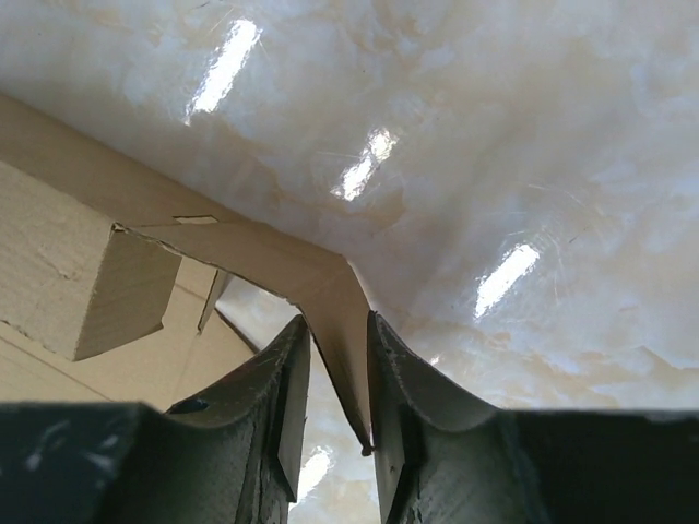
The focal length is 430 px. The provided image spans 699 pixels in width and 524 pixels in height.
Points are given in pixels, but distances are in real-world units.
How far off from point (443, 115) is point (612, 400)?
146 millimetres

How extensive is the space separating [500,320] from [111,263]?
0.155 metres

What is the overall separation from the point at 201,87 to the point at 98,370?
172 millimetres

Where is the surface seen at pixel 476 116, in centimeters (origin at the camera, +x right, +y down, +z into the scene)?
(5.2, -6.1, 17.5)

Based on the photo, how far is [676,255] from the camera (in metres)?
0.170

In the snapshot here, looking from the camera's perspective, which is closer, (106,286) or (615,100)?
(106,286)

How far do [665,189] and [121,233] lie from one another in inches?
7.71

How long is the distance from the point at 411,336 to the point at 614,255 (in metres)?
0.093

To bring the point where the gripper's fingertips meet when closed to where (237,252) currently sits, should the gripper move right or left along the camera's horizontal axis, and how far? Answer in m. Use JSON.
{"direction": "left", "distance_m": 0.033}

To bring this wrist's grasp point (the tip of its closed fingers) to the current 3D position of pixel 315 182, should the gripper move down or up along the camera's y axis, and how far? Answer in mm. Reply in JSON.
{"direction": "up", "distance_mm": 58}

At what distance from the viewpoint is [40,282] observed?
12.9 cm

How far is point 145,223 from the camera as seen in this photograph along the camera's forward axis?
12.9 centimetres

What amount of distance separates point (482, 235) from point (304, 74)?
10.4 centimetres

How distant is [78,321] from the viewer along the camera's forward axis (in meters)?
0.129

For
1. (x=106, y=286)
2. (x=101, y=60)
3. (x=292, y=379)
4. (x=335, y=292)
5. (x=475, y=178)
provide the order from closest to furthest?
(x=292, y=379) < (x=106, y=286) < (x=335, y=292) < (x=475, y=178) < (x=101, y=60)

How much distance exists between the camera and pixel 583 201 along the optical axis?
0.568 feet

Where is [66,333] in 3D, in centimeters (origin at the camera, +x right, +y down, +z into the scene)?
(-8.8, 2.1, 13.1)

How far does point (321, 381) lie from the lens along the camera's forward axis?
0.720ft

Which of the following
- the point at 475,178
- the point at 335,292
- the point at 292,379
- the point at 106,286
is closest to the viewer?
the point at 292,379

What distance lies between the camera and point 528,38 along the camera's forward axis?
0.538ft

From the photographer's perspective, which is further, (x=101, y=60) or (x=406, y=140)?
(x=101, y=60)

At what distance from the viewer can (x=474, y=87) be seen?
17.2 centimetres

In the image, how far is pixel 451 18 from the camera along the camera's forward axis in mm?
168

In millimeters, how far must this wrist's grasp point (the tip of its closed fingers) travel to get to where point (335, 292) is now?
14

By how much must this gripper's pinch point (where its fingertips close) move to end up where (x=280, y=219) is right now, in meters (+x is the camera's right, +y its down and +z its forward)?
(-0.029, -0.042, 0.055)

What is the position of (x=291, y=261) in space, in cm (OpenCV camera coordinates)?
(-2.1, -0.2, 15.7)
